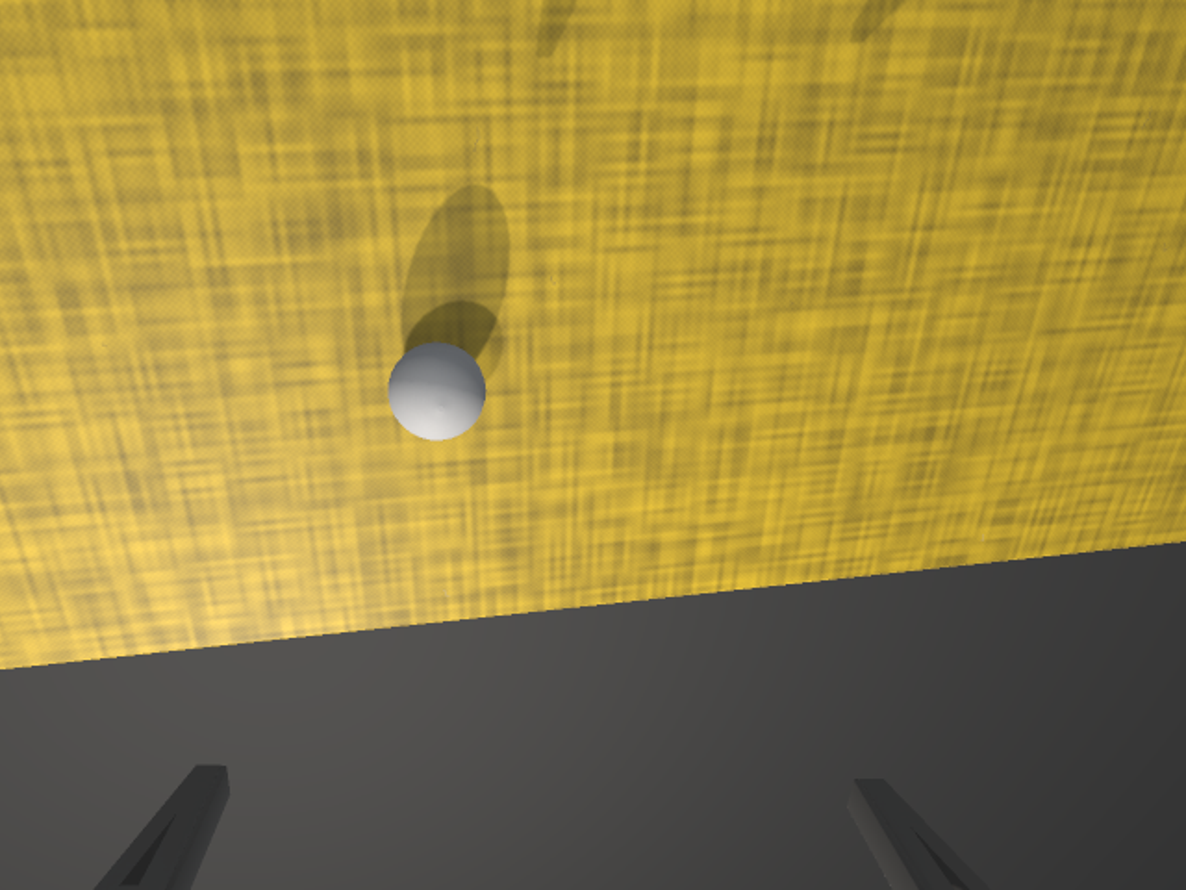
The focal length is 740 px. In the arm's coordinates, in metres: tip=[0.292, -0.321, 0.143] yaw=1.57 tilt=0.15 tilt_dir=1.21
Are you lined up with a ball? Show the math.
Ball: pixel (436, 392)
Where the gripper would land: (444, 395)
Gap right in the image ≈ -0.003 m
Gap up in the image ≈ 0.001 m
Image right, in the arm's axes = (cos(yaw), sin(yaw)) = (cos(1.57), sin(1.57)) = (0.001, 1.000)
Image up, in the arm's axes = (-sin(yaw), cos(yaw)) = (-1.000, 0.001)
Move = gap right × image right + gap up × image up = -0.003 × (0.001, 1.000) + 0.001 × (-1.000, 0.001) = (-0.001, -0.003) m
Goal = tip + move = (0.292, -0.321) + (-0.001, -0.003) = (0.291, -0.324) m
Length of the move = √((-0.001)² + (-0.003)²) = 0.003 m
Lined up (within 0.02 m)? 0.003 < 0.02, so yes
